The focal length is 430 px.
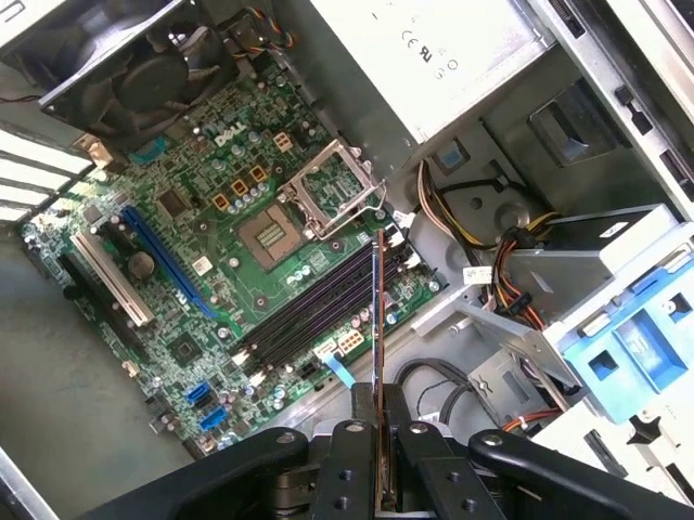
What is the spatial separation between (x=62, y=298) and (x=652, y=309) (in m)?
0.394

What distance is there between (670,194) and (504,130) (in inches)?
6.09

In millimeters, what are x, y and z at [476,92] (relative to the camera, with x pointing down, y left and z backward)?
(-82, -61, -201)

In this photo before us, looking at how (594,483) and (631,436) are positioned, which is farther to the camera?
(631,436)

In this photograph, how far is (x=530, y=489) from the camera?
9.6 centimetres

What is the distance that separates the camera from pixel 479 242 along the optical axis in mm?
348

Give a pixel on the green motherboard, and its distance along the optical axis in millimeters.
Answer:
[207, 271], 342 millimeters

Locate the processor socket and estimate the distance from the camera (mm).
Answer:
(271, 233), 341 mm

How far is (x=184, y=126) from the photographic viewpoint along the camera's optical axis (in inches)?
13.31

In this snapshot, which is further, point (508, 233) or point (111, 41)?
point (508, 233)

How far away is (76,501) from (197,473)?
0.672 ft

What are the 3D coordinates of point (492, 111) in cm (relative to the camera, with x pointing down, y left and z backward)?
(-11.9, -11.2, -32.8)

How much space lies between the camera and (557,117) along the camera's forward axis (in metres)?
0.204

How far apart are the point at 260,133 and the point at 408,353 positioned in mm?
217

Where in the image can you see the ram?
(376, 314)

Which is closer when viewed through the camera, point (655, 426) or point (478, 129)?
point (655, 426)

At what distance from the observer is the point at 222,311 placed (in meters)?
0.343

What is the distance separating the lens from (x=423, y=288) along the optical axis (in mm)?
347

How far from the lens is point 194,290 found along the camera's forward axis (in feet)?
1.097

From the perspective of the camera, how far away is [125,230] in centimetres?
33.5
